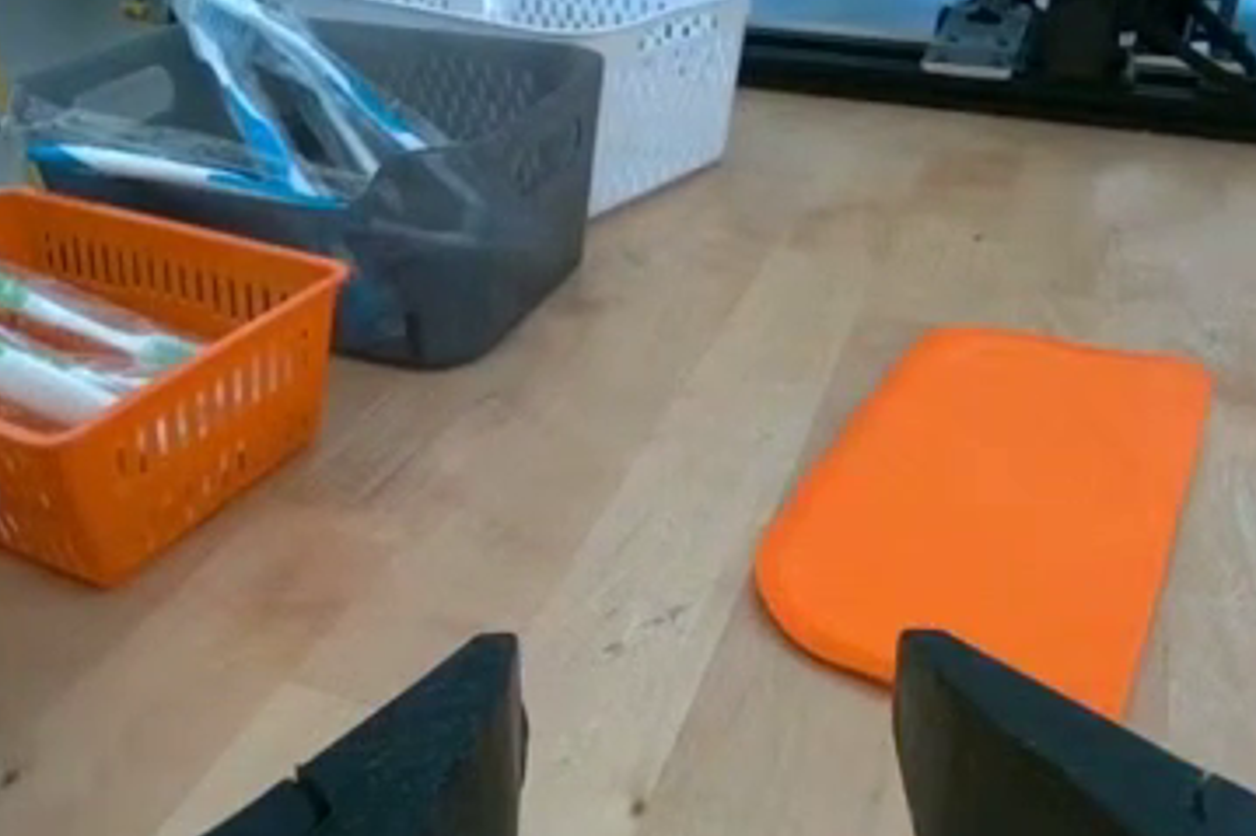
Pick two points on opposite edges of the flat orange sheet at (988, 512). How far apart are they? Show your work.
Actual size ≈ 10.5 cm
Opposite edges: (797, 483), (1174, 542)
Size in pixels = √((1174 − 797)² + (542 − 483)²) = 382 px
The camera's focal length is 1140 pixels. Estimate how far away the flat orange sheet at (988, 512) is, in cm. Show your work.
Depth = focal length × actual size ÷ size in pixels = 1140 × 10.5 ÷ 382 = 31.3 cm
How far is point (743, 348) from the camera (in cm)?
41.1
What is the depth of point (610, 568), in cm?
30.7
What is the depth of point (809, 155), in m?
0.587
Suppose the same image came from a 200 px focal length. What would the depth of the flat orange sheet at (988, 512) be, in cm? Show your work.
Depth = focal length × actual size ÷ size in pixels = 200 × 10.5 ÷ 382 = 5.5 cm
